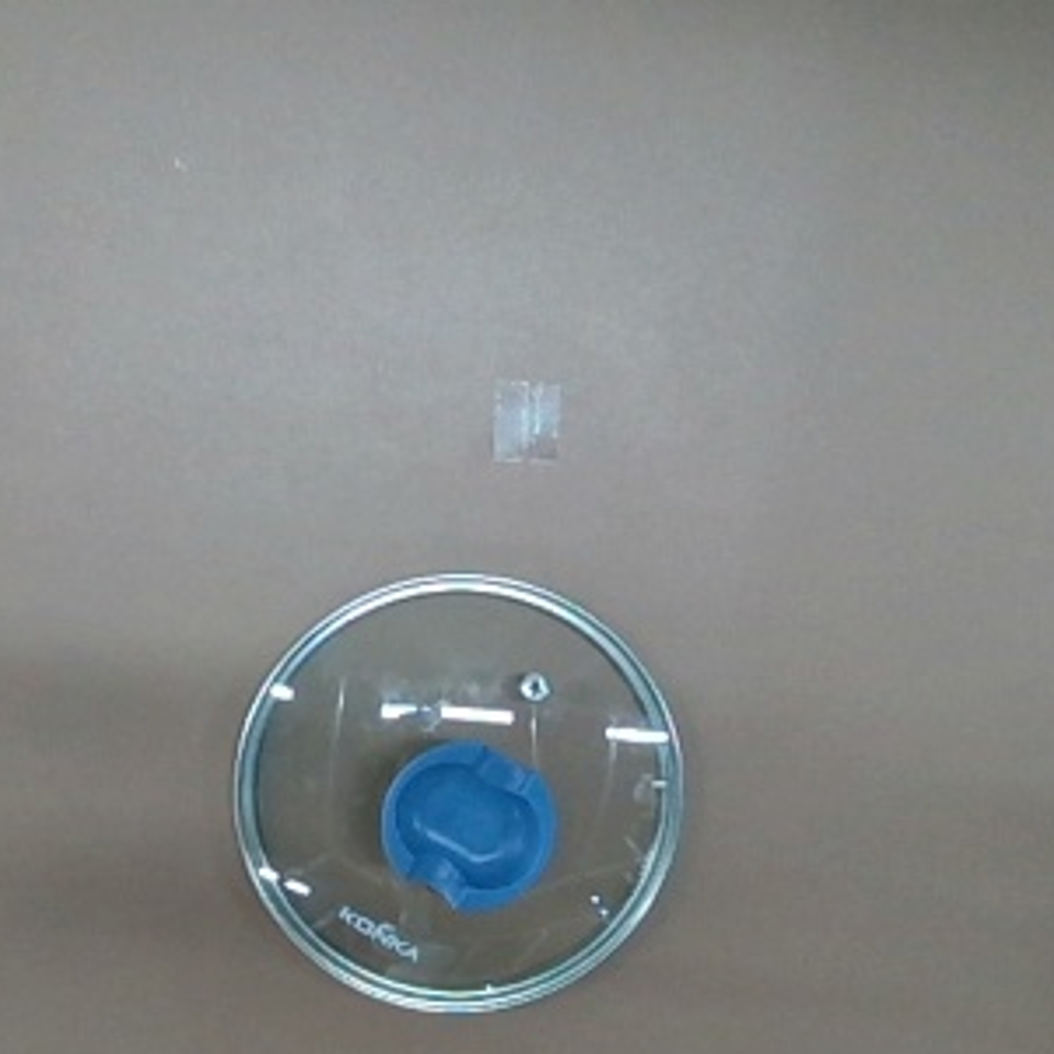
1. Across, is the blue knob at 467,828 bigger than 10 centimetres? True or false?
False.
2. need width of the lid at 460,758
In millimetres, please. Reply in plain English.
Edge to edge, the lid at 460,758 spans 170 millimetres.
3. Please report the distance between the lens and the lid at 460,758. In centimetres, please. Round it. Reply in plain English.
The lid at 460,758 has a depth from the camera of 47 centimetres.
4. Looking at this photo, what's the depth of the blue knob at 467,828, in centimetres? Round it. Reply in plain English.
Measured from the camera, the blue knob at 467,828 is 47 centimetres away.
